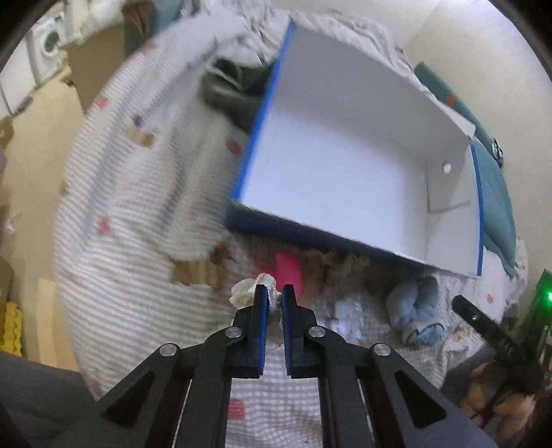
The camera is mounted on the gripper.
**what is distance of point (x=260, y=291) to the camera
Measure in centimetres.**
10.7 centimetres

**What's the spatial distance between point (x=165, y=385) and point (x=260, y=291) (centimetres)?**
6.9 centimetres

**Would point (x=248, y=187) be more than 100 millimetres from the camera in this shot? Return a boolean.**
true

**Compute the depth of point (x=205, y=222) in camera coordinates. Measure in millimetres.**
222 millimetres

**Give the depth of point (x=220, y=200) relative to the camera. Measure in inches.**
9.4 inches

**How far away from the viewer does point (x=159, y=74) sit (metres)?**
0.238 metres

